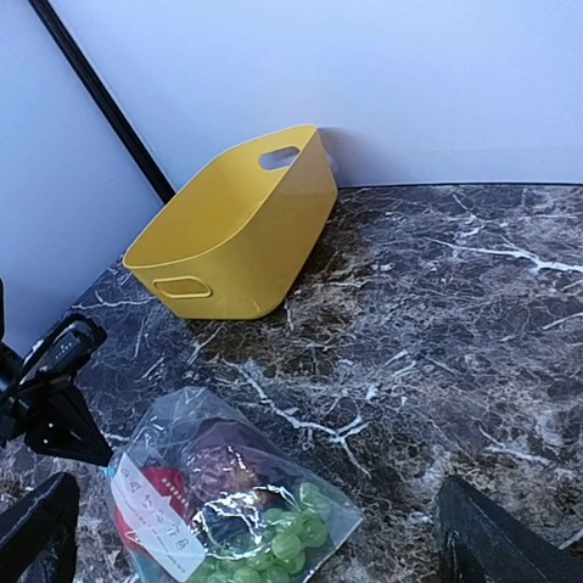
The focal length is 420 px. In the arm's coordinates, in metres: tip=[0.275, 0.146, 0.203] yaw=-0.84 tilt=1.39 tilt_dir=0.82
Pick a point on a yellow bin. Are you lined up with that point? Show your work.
Yellow bin: pixel (223, 254)
Where the gripper would land, going straight down: below the picture
Gap right in the picture ≈ -0.084 m
Gap up in the picture ≈ 0.312 m
Picture right, in the arm's axes = (cos(yaw), sin(yaw)) = (cos(-0.84), sin(-0.84)) = (0.667, -0.745)
Picture up, in the arm's axes = (-sin(yaw), cos(yaw)) = (0.745, 0.667)
Move = gap right × picture right + gap up × picture up = -0.084 × (0.667, -0.745) + 0.312 × (0.745, 0.667) = (0.176, 0.271) m
Target = tip + move = (0.275, 0.146) + (0.176, 0.271) = (0.451, 0.417) m
Length of the move = √(0.176² + 0.271²) = 0.323 m
Lined up (within 0.02 m)? 0.323 ≥ 0.02, so no
